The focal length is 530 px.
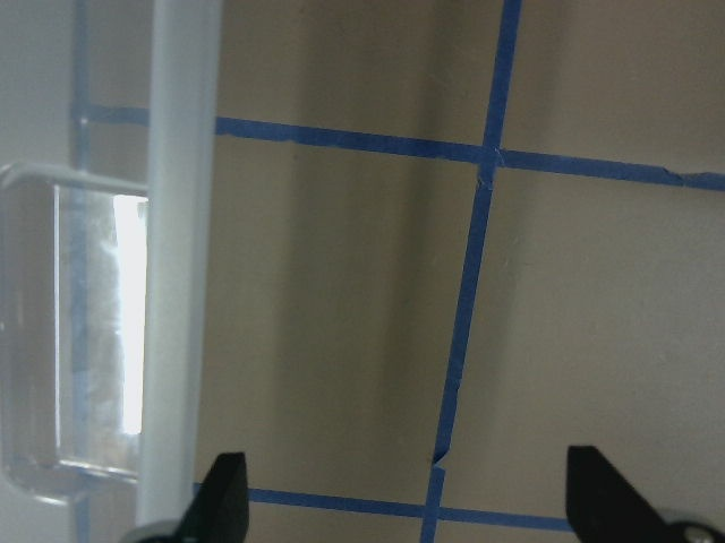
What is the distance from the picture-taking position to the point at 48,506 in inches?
14.14

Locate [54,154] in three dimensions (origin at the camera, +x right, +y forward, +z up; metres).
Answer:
(-0.180, 0.306, 0.068)

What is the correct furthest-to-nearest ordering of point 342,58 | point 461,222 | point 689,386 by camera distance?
point 689,386 > point 461,222 > point 342,58

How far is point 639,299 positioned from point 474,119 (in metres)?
0.151

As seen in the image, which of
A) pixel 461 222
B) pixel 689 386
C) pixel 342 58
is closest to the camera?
pixel 342 58

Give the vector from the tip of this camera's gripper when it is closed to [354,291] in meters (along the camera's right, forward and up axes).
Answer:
(-0.018, 0.164, 0.045)

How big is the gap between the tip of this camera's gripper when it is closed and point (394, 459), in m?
0.202

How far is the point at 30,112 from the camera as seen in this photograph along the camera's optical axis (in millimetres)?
300

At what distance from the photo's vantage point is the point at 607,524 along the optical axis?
0.120 metres

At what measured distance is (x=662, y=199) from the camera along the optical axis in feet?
1.018

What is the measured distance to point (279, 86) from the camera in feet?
0.974

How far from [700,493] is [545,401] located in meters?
0.131

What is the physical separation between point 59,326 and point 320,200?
0.183 m

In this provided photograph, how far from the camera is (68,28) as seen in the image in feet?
0.952

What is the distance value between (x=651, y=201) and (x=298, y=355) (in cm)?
23.3

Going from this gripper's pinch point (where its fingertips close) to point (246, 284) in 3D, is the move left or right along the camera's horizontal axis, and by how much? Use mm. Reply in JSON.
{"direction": "left", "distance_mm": 84}

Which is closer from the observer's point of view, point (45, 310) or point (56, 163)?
point (56, 163)

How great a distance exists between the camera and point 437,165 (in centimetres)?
30.6

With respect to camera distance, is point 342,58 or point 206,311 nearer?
point 342,58

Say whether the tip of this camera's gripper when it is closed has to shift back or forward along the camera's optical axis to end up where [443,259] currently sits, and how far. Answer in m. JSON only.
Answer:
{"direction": "forward", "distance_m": 0.159}

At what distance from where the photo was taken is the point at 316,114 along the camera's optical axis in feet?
0.985

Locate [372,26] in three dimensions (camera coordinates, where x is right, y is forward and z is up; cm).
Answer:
(0.4, 29.0, 13.5)

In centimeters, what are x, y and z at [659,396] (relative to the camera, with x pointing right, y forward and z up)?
(19.0, 33.9, -8.1)

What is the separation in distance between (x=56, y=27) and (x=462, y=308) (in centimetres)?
28.3

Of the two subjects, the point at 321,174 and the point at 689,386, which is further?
the point at 689,386

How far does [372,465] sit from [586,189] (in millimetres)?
221

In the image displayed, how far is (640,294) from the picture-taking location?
0.323m
